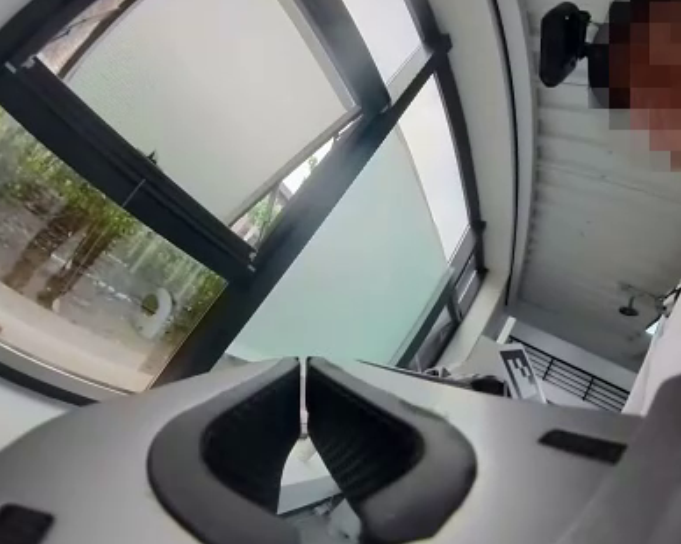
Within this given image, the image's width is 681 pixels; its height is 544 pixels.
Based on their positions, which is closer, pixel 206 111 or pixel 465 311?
pixel 206 111

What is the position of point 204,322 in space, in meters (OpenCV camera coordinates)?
(-0.451, 0.180, 0.822)

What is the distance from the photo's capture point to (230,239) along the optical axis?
2.352 ft

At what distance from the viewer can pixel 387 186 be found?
126.8cm

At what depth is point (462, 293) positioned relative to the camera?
280.8 centimetres

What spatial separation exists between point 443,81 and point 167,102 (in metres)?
1.450

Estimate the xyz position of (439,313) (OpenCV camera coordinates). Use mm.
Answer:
(861, 367, 2296)

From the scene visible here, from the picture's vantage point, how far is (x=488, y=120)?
4.643ft

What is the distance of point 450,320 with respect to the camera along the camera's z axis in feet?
8.975

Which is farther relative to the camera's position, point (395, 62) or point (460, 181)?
point (460, 181)

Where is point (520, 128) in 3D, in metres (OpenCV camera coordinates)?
(1.189, -0.865, 1.416)

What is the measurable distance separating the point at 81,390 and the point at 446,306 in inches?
102.92

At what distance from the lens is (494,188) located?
76.03 inches

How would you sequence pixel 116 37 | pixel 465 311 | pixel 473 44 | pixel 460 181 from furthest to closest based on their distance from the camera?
pixel 465 311
pixel 460 181
pixel 473 44
pixel 116 37

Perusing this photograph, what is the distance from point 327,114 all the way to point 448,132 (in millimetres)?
1049

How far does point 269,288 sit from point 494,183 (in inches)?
74.92

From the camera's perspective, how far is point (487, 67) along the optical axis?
3.639 feet

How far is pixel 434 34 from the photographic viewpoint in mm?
1063

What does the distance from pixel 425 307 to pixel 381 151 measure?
146.9cm

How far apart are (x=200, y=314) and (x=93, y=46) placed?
950 millimetres

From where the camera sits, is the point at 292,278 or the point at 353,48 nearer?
the point at 353,48

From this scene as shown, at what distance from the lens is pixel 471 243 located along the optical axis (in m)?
2.361

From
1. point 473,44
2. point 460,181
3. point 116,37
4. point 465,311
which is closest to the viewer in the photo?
point 116,37
